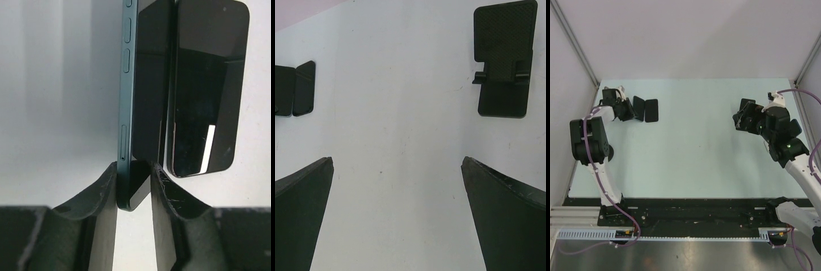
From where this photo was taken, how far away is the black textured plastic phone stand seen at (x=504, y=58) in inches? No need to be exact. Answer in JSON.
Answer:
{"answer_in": 11}
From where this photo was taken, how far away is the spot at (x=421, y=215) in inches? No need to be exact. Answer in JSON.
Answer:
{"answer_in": 15}
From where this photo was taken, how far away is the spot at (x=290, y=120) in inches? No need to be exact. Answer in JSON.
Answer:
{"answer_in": 23}
